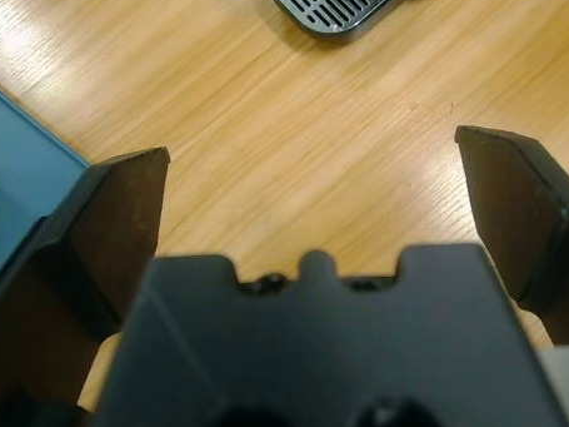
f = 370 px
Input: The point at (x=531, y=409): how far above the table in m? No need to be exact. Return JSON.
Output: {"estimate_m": 0.22}
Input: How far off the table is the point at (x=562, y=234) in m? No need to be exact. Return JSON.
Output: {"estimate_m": 0.18}
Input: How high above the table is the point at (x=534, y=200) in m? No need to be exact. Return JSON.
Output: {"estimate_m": 0.18}
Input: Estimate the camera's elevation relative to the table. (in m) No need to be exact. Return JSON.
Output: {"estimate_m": 0.26}
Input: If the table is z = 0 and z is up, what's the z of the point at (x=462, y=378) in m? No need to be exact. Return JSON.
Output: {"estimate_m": 0.21}
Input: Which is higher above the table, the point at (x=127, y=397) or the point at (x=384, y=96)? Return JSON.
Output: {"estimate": "point at (x=127, y=397)"}
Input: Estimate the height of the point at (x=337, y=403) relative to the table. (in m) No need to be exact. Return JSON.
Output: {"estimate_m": 0.22}
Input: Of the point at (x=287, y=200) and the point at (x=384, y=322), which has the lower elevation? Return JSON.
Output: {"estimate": "point at (x=287, y=200)"}
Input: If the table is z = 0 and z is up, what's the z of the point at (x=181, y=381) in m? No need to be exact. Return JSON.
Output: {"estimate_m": 0.21}
